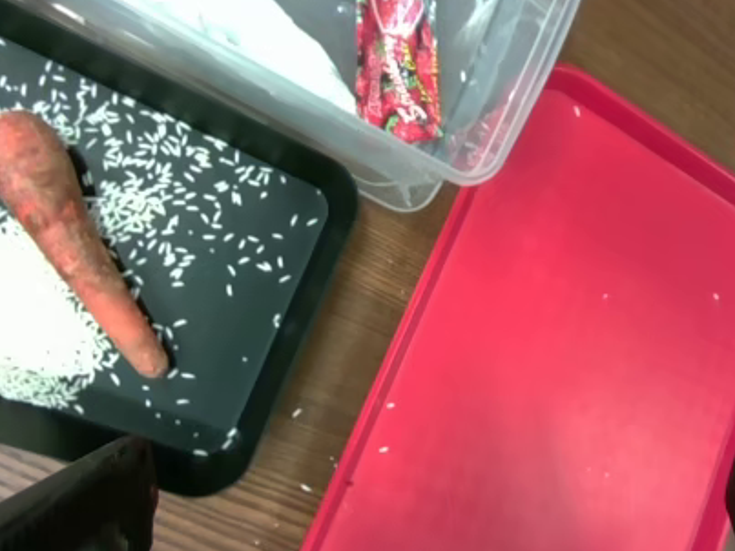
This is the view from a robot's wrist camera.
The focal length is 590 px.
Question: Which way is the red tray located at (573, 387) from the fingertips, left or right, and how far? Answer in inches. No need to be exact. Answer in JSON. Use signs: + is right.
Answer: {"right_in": 4}

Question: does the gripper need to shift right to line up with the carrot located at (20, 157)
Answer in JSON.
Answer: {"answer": false}

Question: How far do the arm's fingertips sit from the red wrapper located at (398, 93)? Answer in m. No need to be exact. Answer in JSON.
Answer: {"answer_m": 0.30}

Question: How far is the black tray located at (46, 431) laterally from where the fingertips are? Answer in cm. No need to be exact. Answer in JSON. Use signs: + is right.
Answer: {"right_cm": -20}

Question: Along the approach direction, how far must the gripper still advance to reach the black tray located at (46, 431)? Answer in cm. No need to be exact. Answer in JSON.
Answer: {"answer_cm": 15}

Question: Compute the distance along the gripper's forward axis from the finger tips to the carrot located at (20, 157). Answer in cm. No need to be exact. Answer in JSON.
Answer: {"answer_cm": 19}

